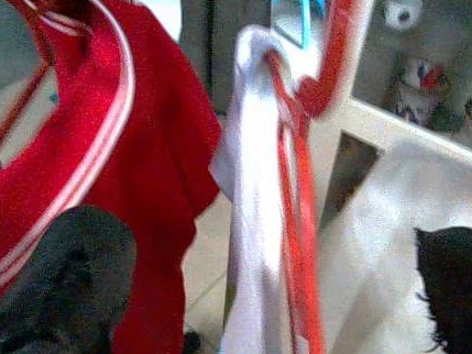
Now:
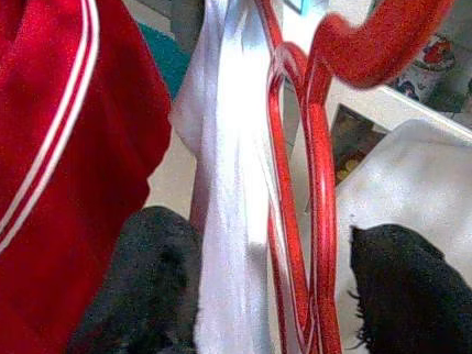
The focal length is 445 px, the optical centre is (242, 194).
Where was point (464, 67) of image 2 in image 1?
[460, 90]
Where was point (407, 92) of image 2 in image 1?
[408, 117]
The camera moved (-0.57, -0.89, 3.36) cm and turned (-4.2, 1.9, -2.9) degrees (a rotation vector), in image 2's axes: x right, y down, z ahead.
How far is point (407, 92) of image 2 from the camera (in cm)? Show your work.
In image 1: (408, 117)
Lens distortion: small
With the camera's turn undone = (408, 117) rotated by (4.2, -1.9, 2.9) degrees = (398, 92)
Parallax in x = 398 - 407 = -9 px, too small to triangulate
Depth ≈ 78.9 cm
